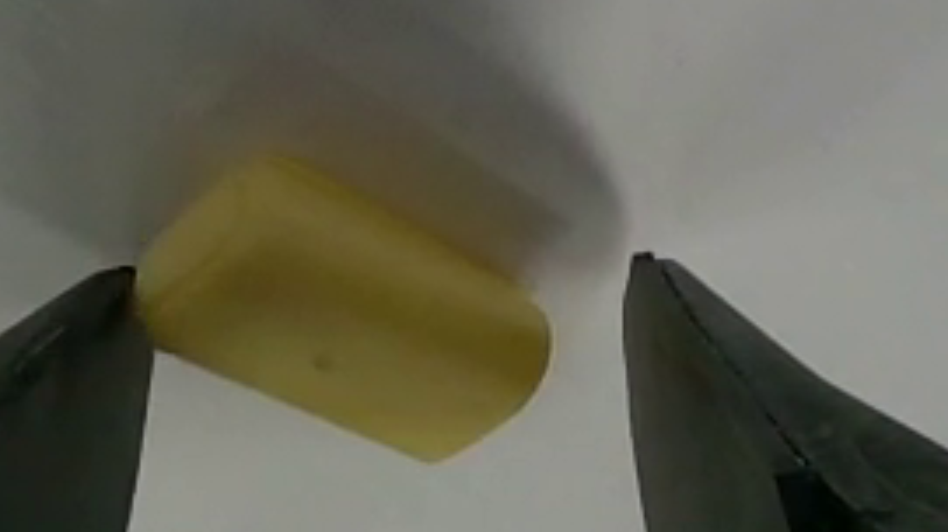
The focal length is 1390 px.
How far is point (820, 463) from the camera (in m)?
0.088
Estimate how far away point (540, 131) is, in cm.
14.4
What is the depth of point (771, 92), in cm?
14.3
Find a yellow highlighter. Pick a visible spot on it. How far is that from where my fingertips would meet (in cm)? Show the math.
Where the fingertips would meet: pixel (384, 290), depth ≈ 14.9 cm
Yellow highlighter: pixel (281, 285), depth ≈ 13.3 cm
Ahead = object depth - fingertip depth = 13.3 - 14.9 = -1.6 cm
Right of the fingertips ≈ -0.9 cm
Down from the fingertips ≈ -0.3 cm
Distance = sqrt(ahead^2 + right^2 + down^2) = sqrt((-1.6)^2 + (-0.9)^2 + (-0.3)^2) = 1.9 cm
